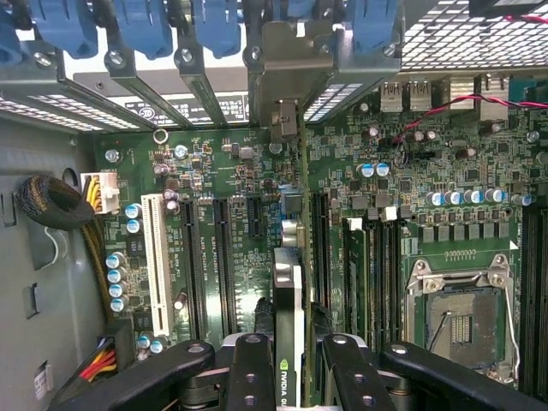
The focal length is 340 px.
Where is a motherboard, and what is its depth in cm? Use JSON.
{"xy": [413, 239], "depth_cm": 22.2}
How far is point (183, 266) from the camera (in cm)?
21.3
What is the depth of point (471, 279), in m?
0.23
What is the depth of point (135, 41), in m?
0.09
